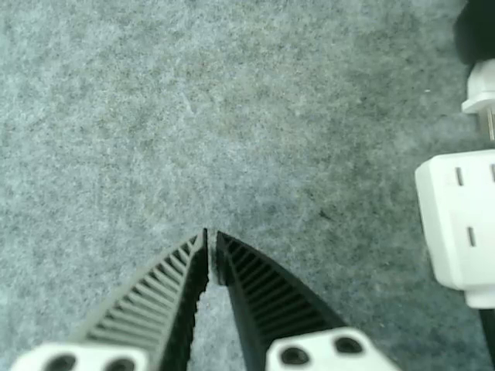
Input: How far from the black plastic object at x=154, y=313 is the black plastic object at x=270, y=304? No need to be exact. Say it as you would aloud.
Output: three centimetres
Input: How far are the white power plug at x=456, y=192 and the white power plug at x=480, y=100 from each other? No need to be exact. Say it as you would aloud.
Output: four centimetres
